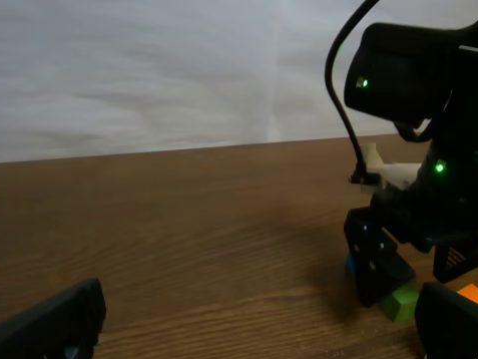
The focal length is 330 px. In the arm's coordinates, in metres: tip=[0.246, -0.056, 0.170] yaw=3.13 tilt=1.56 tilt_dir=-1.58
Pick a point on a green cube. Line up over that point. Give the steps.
Green cube: at (398, 304)
Where the gripper would land: below the picture
Gap right in the picture ≈ 0.132 m
Gap up in the picture ≈ 0.159 m
Picture right, in the arm's axes = (cos(yaw), sin(yaw)) = (cos(3.13), sin(3.13)) = (-1.000, 0.012)
Picture up, in the arm's axes = (-sin(yaw), cos(yaw)) = (-0.012, -1.000)
Move = gap right * picture right + gap up * picture up = 0.132 * (-1.000, 0.012) + 0.159 * (-0.012, -1.000) = (-0.134, -0.157) m
Goal = tip + move = (0.246, -0.056) + (-0.134, -0.157) = (0.112, -0.213) m
Distance to move = sqrt((-0.134)^2 + (-0.157)^2) = 0.206 m
Already lined up (within 0.02 m)? 0.206 >= 0.02, so no
